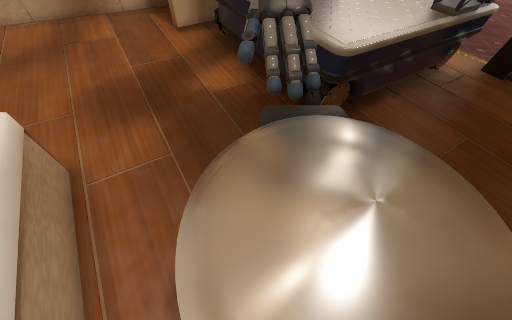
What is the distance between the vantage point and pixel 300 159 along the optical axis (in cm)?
10.0

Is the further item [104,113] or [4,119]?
[104,113]

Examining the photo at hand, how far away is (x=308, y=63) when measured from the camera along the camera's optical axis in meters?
0.198

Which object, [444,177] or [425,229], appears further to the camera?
[444,177]

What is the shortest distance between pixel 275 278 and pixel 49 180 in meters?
0.398

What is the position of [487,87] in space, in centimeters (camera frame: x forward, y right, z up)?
(65.0, 71.7, 22.5)

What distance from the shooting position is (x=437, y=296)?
68 millimetres

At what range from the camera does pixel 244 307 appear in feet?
0.233

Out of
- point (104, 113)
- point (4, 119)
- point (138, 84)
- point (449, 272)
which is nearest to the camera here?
point (449, 272)

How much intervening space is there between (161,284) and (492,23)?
1698 millimetres

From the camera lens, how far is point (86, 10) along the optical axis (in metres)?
0.807

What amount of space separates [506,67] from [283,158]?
3.293 ft

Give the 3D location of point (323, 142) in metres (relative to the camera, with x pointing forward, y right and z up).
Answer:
(0.108, 0.035, 0.009)

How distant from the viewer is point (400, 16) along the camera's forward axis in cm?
47.0

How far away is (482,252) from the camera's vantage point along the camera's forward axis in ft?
0.260

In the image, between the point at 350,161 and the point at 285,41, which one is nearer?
the point at 350,161

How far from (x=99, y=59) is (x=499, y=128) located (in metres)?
1.111

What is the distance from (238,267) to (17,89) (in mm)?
768

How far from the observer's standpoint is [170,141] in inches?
17.51

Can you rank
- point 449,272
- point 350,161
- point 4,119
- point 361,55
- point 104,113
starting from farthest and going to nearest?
point 104,113 → point 361,55 → point 4,119 → point 350,161 → point 449,272

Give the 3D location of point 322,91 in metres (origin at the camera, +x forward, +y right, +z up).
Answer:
(0.455, 0.144, 0.148)

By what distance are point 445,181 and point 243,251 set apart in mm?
100

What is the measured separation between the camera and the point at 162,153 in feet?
1.391
